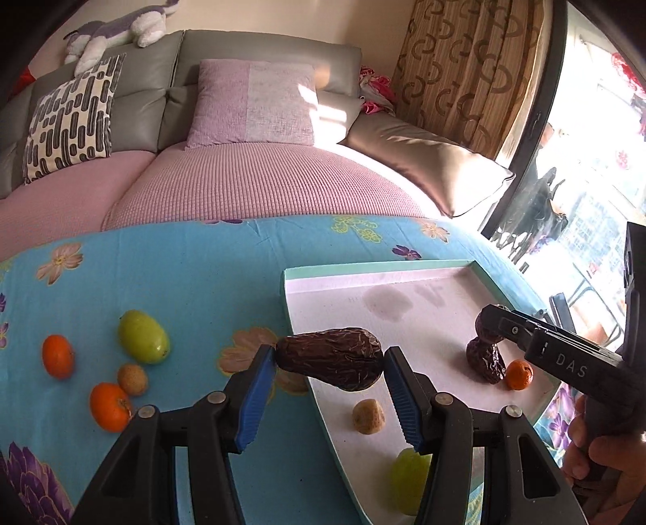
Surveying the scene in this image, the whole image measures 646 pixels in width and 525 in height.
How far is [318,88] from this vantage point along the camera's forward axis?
2.517ft

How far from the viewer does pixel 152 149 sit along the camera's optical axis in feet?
1.97

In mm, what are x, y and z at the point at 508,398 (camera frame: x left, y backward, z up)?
(-202, -201, -127)

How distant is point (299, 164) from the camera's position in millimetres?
499

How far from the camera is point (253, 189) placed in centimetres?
39.3

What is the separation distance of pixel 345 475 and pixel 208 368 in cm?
12.8

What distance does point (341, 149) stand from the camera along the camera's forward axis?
71.2 centimetres

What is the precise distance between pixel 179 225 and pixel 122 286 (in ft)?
0.39

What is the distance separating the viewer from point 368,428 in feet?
0.49

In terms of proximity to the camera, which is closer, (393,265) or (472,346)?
(472,346)

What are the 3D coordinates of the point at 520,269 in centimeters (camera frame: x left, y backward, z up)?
(-109.5, -109.0, 8.7)

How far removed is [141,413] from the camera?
0.06m

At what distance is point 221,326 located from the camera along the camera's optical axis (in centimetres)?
20.3

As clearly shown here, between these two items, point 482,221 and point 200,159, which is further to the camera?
point 482,221

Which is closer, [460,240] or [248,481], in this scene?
[248,481]

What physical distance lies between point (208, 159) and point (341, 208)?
323 millimetres

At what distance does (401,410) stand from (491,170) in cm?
73.9

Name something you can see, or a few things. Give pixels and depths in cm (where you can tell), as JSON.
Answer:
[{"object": "oranges", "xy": [57, 356]}, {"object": "tray", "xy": [404, 269], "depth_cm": 28.5}, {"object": "tablecloth", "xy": [182, 279], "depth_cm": 22.4}, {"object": "sofa cover", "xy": [259, 186], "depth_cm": 40.0}, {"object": "date", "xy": [330, 358], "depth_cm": 11.4}, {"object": "green fruit", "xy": [142, 341], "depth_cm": 14.3}]
